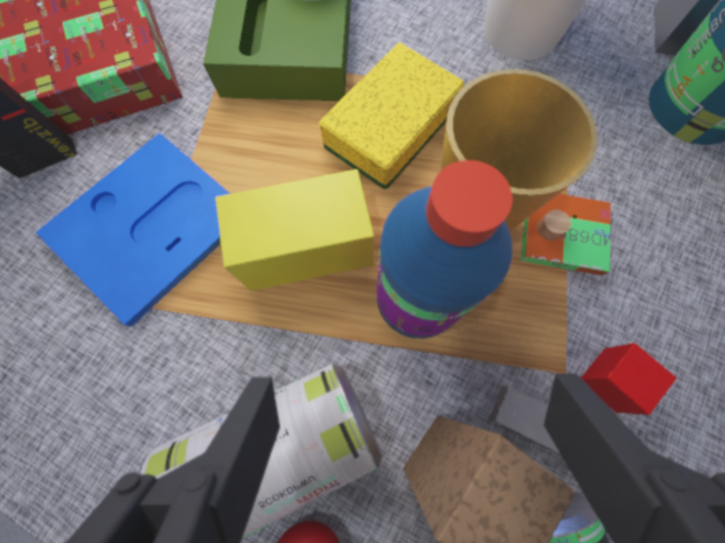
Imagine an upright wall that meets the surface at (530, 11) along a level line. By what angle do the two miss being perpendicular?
~86°.
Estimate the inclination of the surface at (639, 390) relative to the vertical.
~90°.
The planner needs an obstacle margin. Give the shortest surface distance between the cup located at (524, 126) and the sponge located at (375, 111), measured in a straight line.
~38 mm.
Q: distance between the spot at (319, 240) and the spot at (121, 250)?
~165 mm.
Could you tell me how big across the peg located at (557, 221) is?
~19 mm.
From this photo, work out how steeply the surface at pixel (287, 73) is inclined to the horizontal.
~88°.
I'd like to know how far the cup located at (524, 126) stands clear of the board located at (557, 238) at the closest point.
~16 mm.
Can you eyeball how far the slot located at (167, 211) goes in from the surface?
~4 mm.
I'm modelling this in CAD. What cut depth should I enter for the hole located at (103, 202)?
~5 mm.
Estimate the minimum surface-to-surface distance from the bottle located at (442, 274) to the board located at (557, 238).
~54 mm.
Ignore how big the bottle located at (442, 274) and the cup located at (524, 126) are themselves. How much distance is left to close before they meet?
~5 mm.
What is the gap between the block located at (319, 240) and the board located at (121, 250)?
~5 mm.
